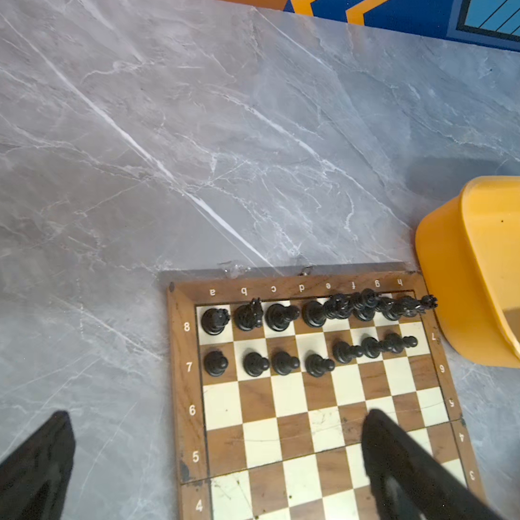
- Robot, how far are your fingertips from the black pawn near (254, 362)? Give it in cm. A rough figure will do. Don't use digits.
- thirteen centimetres
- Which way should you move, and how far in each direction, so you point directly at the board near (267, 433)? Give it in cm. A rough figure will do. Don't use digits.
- right: three centimetres / down: twelve centimetres
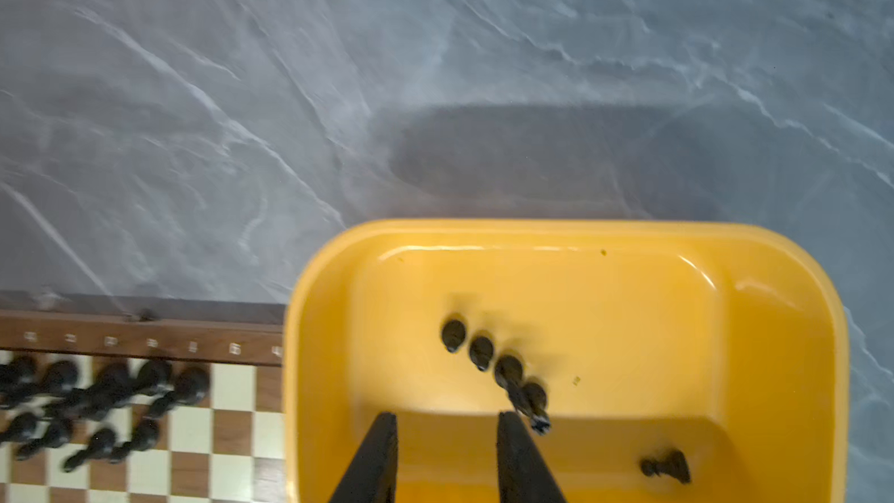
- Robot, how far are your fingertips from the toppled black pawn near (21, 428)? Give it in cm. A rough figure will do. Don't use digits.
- twenty-nine centimetres
